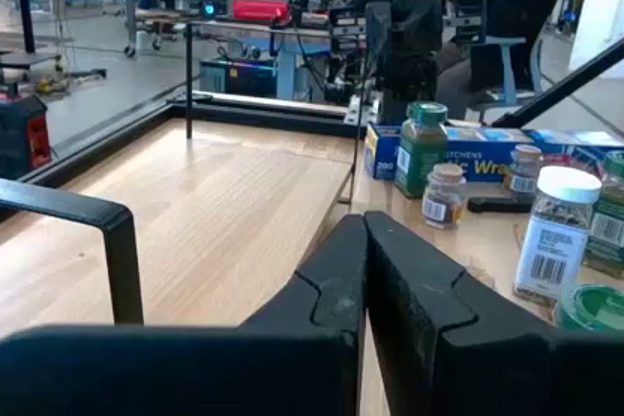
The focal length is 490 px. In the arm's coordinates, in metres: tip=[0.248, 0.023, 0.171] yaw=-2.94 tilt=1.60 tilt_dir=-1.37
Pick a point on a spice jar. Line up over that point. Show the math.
Spice jar: at (569, 188)
Where the gripper would land: below the picture
Error right in the picture ~ 0.181 m
Error up in the picture ~ 0.239 m
Picture right, in the arm's axes = (cos(yaw), sin(yaw)) = (cos(-2.94), sin(-2.94)) = (-0.980, -0.200)
Picture up, in the arm's axes = (-sin(yaw), cos(yaw)) = (0.200, -0.980)
Move = error right * picture right + error up * picture up = 0.181 * (-0.980, -0.200) + 0.239 * (0.200, -0.980) = (-0.130, -0.270) m
Target = tip + move = (0.248, 0.023) + (-0.130, -0.270) = (0.118, -0.247) m
Distance to move = sqrt((-0.130)**2 + (-0.270)**2) = 0.300 m
Lined up to begin with (within 0.02 m)? 0.300 >= 0.02, so no
